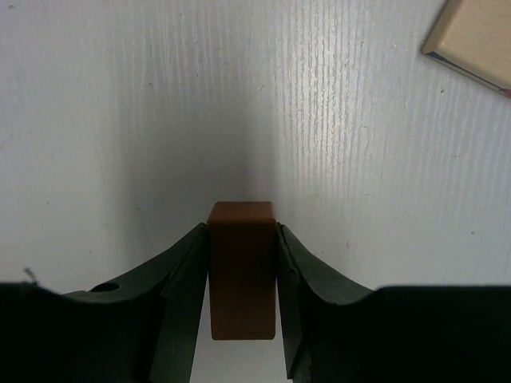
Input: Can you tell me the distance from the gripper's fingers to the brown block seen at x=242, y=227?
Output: 0.018 m
